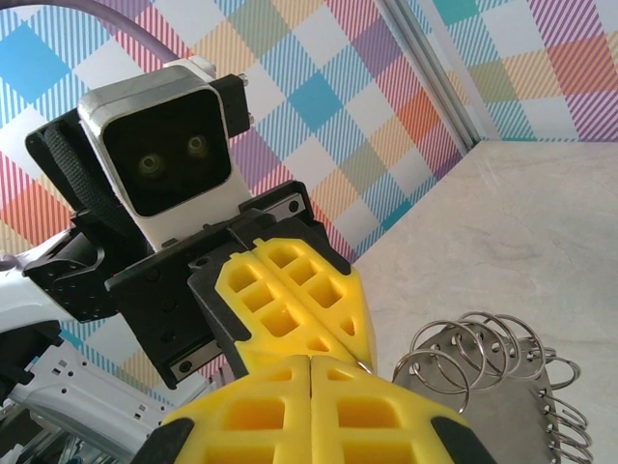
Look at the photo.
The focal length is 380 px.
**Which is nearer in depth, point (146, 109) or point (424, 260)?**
point (146, 109)

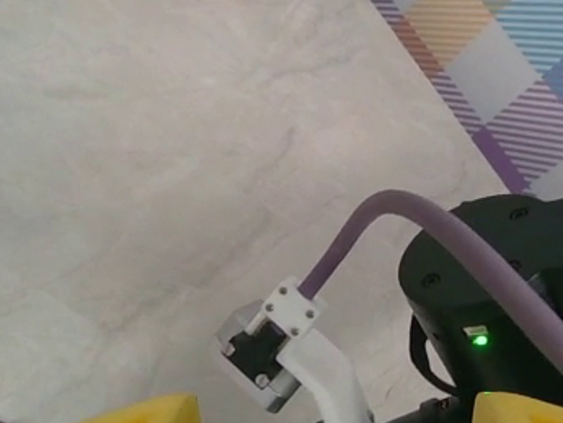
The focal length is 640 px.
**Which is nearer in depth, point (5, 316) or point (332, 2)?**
point (5, 316)

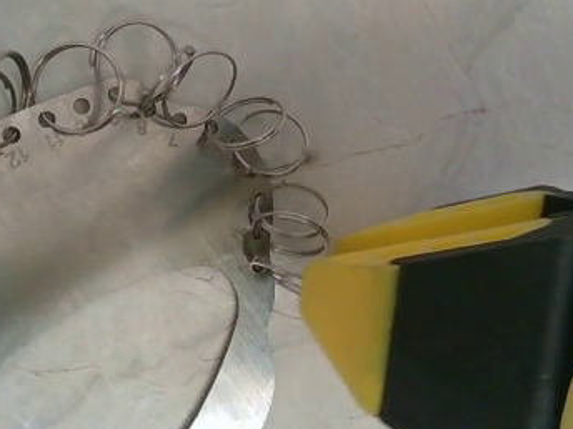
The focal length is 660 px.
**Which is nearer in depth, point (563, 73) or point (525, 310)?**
point (525, 310)

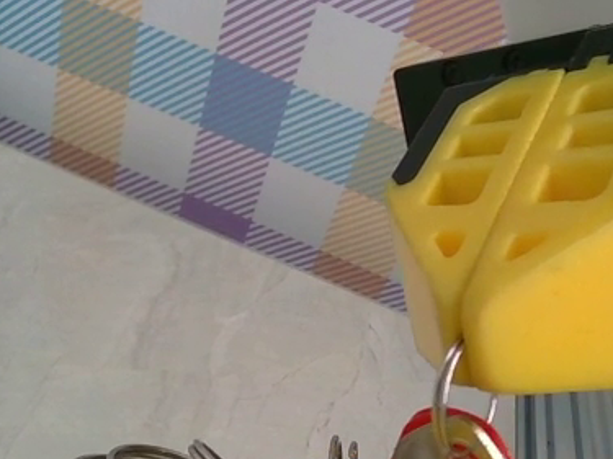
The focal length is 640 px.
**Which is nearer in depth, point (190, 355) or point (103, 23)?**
point (190, 355)

